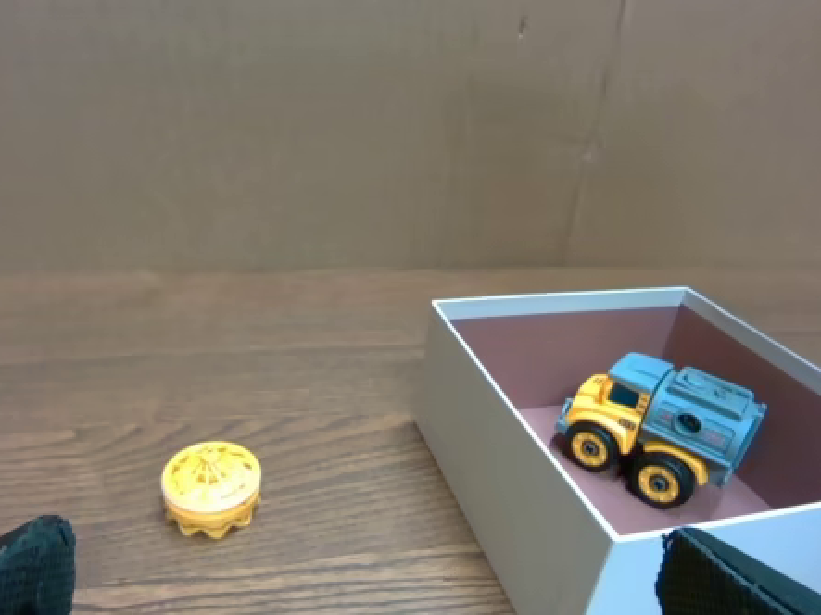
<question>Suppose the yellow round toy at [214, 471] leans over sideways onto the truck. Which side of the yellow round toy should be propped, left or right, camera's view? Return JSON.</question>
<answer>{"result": "right"}</answer>
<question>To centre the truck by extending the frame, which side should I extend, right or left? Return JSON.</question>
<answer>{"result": "right"}</answer>
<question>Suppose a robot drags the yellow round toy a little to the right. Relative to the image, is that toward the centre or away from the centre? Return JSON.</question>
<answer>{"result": "toward the centre"}</answer>
